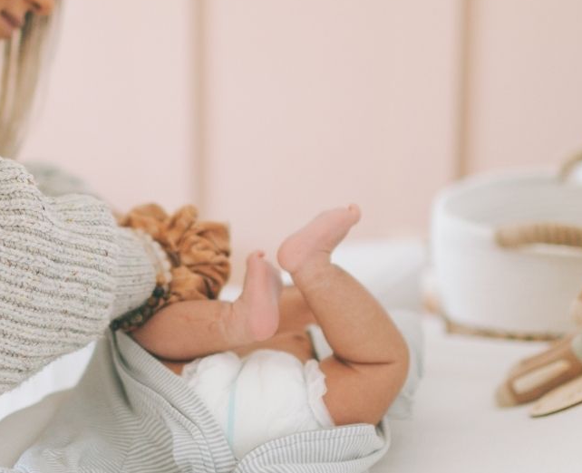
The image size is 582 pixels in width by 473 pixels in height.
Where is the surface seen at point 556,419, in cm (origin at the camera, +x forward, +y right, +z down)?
(87, 19, 13)

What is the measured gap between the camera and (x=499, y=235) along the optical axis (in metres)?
1.36

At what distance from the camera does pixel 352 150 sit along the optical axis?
2.57 meters

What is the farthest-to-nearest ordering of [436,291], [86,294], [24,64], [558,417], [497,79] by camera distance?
[497,79] → [436,291] → [24,64] → [558,417] → [86,294]

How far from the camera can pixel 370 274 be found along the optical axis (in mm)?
1153

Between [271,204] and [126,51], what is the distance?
477 mm

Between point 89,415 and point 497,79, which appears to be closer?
point 89,415

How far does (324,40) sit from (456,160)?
377 millimetres

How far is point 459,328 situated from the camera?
1466mm

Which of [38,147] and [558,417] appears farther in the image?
[38,147]

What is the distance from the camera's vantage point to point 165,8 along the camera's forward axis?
2.62 metres

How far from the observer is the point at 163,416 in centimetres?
73

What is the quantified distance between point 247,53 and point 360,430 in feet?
6.40

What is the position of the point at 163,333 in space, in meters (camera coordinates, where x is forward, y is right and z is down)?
(0.79, -0.08, 0.06)

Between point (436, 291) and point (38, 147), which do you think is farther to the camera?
point (38, 147)

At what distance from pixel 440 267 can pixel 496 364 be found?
413mm

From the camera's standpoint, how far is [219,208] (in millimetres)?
2693

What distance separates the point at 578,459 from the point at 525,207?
2.91 ft

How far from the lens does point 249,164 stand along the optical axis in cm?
265

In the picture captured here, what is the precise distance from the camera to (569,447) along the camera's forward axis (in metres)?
0.81

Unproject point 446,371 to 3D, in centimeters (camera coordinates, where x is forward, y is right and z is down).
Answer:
(103, 13, 11)

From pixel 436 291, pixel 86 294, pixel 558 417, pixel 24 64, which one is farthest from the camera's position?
pixel 436 291

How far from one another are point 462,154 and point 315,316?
5.76 feet
